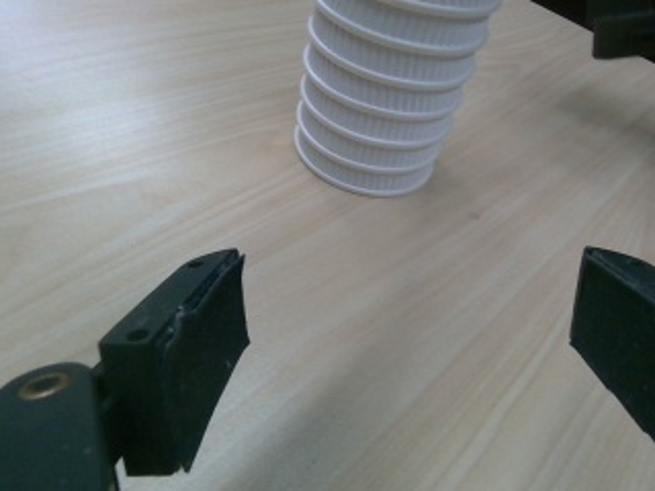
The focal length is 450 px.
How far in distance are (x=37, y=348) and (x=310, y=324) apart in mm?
89

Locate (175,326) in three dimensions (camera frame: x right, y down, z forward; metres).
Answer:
(-0.023, 0.012, 0.069)

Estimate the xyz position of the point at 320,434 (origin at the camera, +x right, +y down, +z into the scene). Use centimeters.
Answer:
(-0.2, 6.1, 14.4)

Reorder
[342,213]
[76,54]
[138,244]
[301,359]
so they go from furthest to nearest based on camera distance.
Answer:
[76,54] → [342,213] → [138,244] → [301,359]

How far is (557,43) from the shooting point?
0.431 metres

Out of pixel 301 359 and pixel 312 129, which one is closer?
pixel 301 359

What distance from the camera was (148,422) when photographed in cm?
6.6

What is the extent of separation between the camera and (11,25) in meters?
0.272

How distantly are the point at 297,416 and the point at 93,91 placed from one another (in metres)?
0.203

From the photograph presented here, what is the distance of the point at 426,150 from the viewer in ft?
0.705

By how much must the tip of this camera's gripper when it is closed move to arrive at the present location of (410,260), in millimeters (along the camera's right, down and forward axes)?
(18, -1, 88)

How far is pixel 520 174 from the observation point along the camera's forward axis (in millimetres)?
261

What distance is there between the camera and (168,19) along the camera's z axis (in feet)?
1.028

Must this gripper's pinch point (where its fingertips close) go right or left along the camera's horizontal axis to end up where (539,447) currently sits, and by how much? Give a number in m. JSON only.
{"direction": "right", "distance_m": 0.056}

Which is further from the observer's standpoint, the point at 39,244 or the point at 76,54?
the point at 76,54

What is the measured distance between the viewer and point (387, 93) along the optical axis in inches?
7.23

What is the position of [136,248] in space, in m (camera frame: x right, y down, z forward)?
(-0.075, 0.001, 0.182)

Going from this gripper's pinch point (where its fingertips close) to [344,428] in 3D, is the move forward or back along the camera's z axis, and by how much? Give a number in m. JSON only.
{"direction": "forward", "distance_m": 0.034}

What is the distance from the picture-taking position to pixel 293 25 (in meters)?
0.344

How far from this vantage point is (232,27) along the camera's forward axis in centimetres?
32.4

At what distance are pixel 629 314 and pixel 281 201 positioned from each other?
16.0 centimetres

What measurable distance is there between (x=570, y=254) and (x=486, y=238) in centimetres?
4.7

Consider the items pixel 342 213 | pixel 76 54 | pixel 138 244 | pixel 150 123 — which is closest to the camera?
pixel 138 244

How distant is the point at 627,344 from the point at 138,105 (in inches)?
9.64

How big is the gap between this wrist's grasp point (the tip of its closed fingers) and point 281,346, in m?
0.069

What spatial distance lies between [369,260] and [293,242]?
0.034 metres
